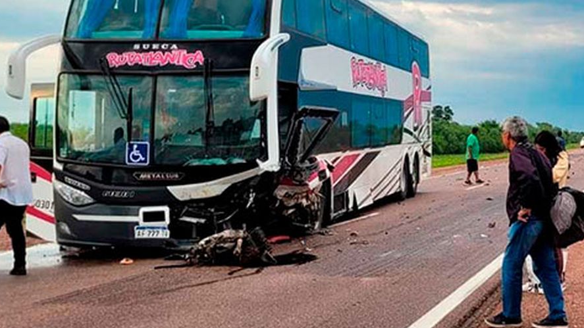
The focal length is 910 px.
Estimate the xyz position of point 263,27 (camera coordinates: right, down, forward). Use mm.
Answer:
(-376, -1822, 12101)

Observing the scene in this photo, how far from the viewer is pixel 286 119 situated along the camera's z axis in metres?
13.2

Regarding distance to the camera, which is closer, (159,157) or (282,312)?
(282,312)

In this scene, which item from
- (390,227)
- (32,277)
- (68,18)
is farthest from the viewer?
(390,227)

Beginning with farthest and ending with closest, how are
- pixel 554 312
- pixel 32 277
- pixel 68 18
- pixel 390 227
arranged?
pixel 390 227 > pixel 68 18 > pixel 32 277 > pixel 554 312

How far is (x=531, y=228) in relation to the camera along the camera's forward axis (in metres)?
7.58

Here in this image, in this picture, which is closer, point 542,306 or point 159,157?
point 542,306

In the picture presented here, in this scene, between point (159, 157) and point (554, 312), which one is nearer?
point (554, 312)

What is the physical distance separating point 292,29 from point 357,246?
3.33 metres

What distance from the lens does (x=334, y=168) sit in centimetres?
1642

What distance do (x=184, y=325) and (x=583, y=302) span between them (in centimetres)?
395

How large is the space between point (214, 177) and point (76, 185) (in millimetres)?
1800

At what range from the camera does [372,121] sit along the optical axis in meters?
19.4

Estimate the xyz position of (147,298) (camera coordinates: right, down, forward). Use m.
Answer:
(-1.38, 1.29, 8.96)

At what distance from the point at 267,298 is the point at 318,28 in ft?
22.6

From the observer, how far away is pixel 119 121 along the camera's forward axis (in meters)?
12.0

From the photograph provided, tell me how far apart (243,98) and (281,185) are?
5.54 ft

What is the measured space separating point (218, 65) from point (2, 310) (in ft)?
15.5

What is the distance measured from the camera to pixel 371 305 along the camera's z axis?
28.4 ft

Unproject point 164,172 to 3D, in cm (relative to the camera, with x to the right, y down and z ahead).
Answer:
(-163, 11, 1188)

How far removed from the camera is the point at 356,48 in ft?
58.5

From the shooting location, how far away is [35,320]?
7868mm

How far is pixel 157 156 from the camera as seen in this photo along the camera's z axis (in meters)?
11.9
